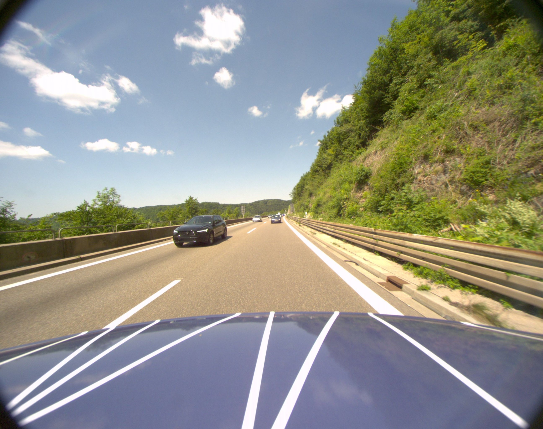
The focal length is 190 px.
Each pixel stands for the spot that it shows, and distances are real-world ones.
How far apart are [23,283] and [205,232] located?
18.9 ft

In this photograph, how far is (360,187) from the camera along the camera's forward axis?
14141mm

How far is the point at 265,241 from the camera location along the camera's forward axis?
38.5ft

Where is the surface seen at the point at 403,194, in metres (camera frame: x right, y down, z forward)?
(5.77, -0.96, 8.41)

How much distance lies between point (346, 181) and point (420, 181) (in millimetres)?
8780

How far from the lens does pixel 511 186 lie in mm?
4930

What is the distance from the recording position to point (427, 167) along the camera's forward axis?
7.95m

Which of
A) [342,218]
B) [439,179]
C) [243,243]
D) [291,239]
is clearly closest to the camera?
[439,179]

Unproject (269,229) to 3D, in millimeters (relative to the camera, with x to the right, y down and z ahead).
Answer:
(-289, 1349, 20152)

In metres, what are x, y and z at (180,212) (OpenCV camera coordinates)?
(-16.03, -0.75, 33.21)

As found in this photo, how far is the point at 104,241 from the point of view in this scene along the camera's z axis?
880 cm

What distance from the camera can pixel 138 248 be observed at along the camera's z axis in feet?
32.8

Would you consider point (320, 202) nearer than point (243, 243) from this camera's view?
No

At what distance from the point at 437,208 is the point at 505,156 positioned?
2.17 metres

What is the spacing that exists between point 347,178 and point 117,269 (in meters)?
15.8

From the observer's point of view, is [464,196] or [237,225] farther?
[237,225]

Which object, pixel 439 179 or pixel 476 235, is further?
pixel 439 179

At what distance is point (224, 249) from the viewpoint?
950cm

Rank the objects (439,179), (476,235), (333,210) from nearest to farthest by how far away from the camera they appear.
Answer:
1. (476,235)
2. (439,179)
3. (333,210)

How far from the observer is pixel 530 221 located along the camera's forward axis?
4.04m

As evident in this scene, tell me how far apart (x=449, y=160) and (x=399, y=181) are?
190cm

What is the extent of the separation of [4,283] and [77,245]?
8.91ft

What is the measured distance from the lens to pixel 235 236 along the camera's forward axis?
14.7 m
